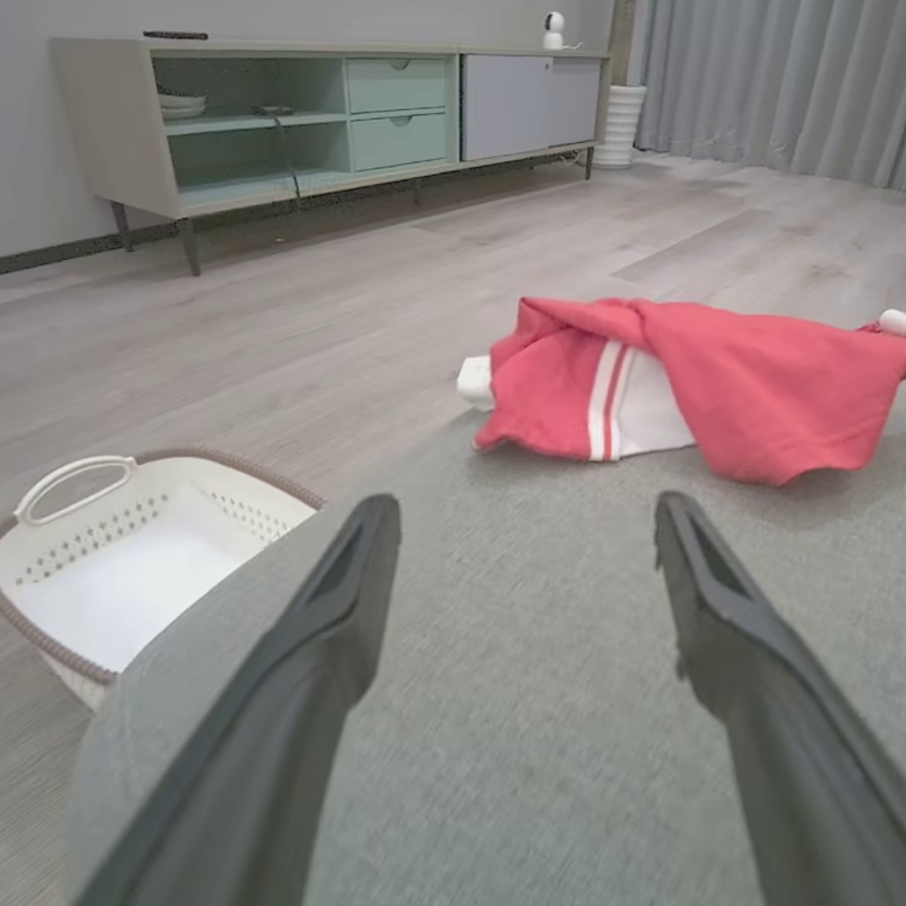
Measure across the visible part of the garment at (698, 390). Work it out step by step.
Real span ≈ 17.9 cm
Endpoints: (492, 380), (892, 401)
Span in pixels = sqrt((892 - 492)^2 + (401 - 380)^2) = 401 px
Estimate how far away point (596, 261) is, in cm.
184.3
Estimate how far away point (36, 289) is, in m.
1.480
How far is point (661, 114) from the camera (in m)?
3.637
